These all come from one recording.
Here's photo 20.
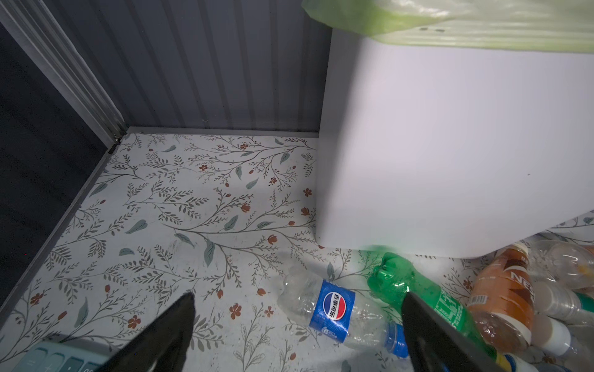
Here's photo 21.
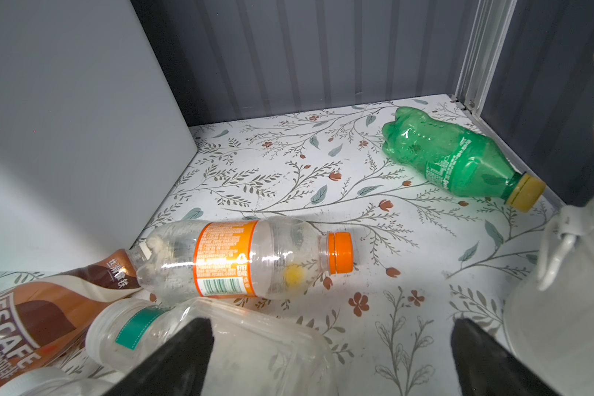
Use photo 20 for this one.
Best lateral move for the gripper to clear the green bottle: left.
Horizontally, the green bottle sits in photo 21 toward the right.
